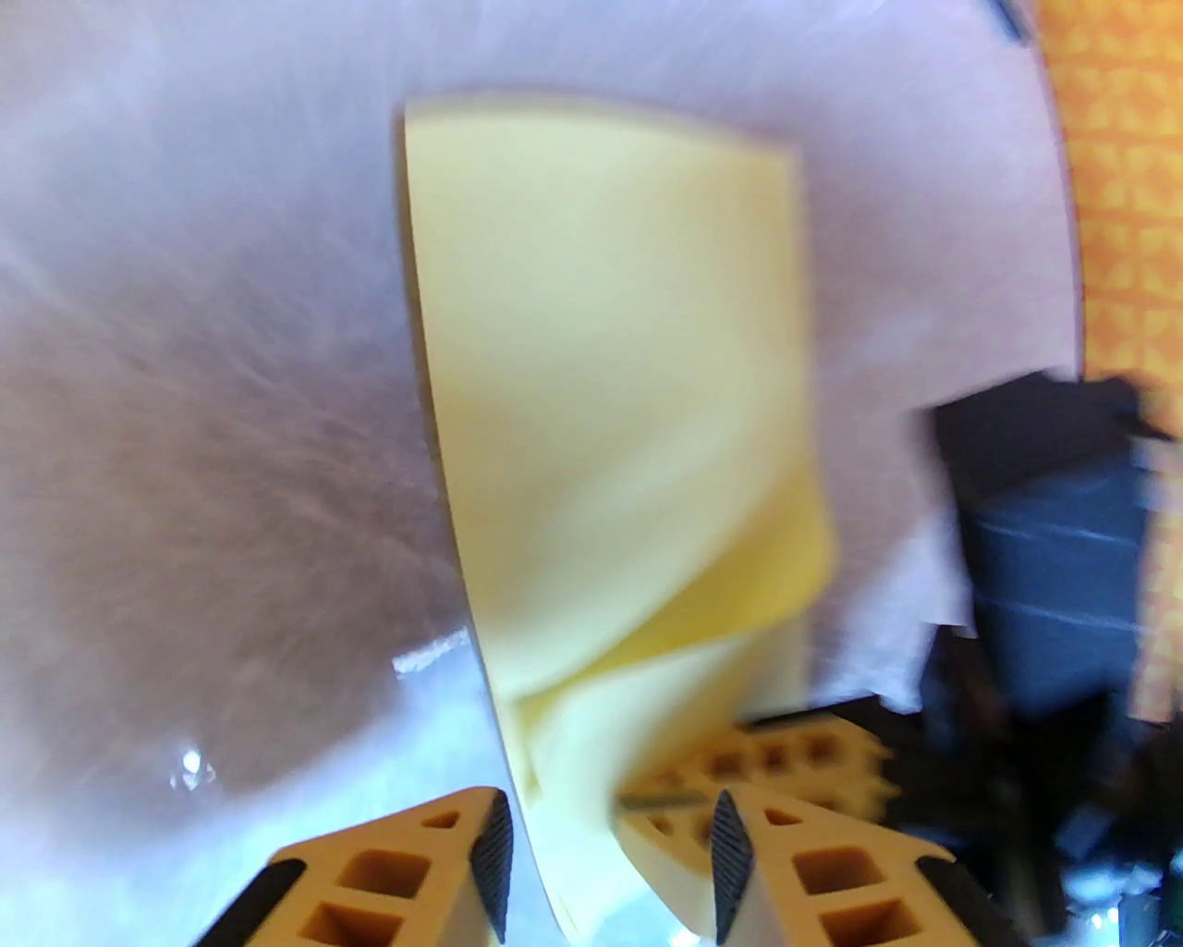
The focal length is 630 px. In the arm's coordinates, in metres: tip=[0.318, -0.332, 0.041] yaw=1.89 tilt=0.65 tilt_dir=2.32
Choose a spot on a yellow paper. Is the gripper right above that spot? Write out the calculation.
Yellow paper: pixel (610, 264)
Spot straight below the gripper: (479, 709)
Offset right in the image ≈ 0.027 m
Offset up in the image ≈ 0.083 m
Image right, in the arm's axes = (cos(yaw), sin(yaw)) = (cos(1.89), sin(1.89)) = (-0.314, 0.949)
Image up, in the arm's axes = (-sin(yaw), cos(yaw)) = (-0.949, -0.314)
Move = offset right × image right + offset up × image up = 0.027 × (-0.314, 0.949) + 0.083 × (-0.949, -0.314) = (-0.087, 0.000) m
New position = tip + move = (0.318, -0.332) + (-0.087, 0.000) = (0.231, -0.332) m
Length of the move = √((-0.087)² + 0.000²) = 0.087 m
Lined up (within 0.02 m)? 0.087 ≥ 0.02, so no
